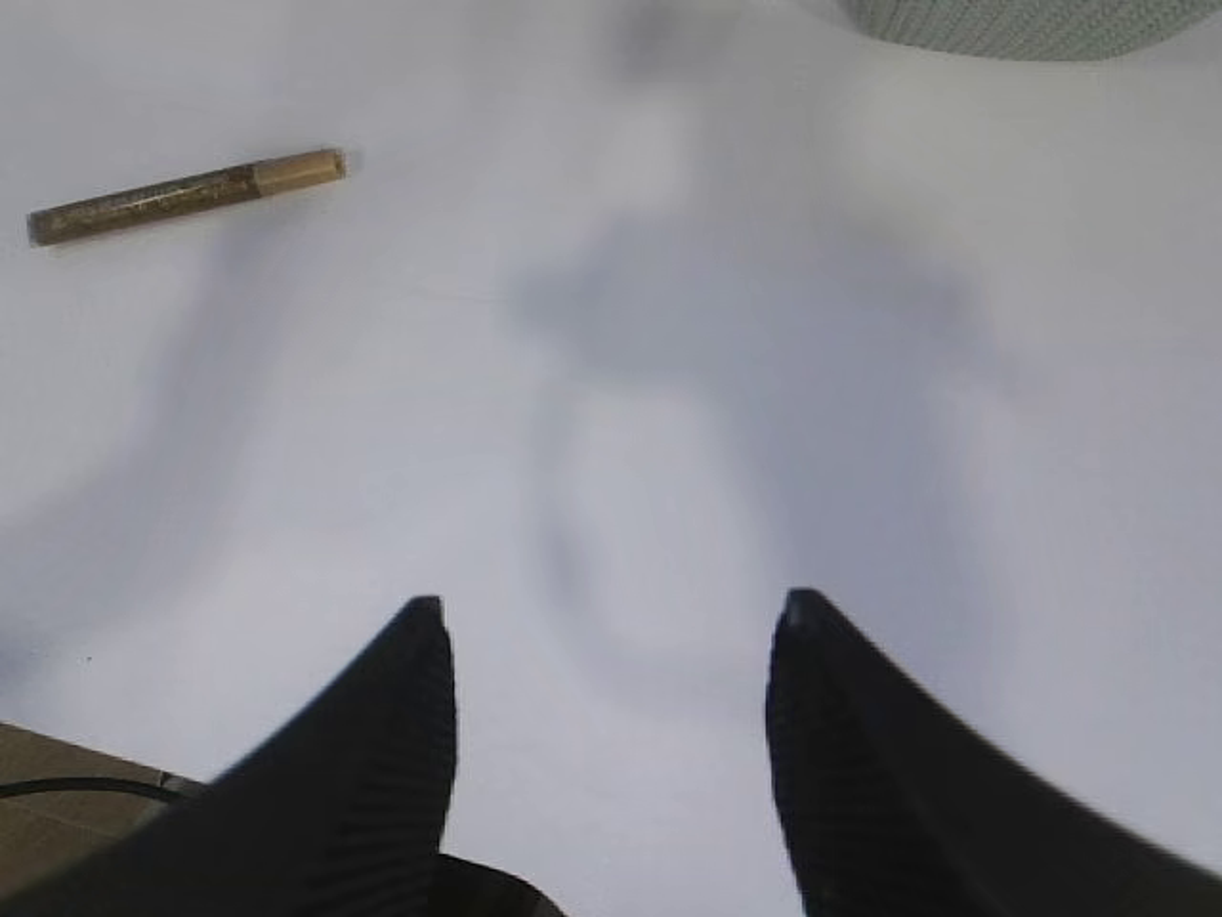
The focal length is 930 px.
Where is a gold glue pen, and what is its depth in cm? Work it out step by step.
Pixel: (188, 197)
Edge pixels: (29, 232), (344, 161)
Size in the image = sqrt((344 - 29)^2 + (232 - 161)^2) = 323 px
Real size ≈ 13.0 cm
Distance from the camera = focal length * real size / size in the image = 930 * 13.0 / 323 = 37.4 cm
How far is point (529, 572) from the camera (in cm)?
36.3
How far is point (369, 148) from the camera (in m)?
0.380
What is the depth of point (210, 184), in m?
0.371
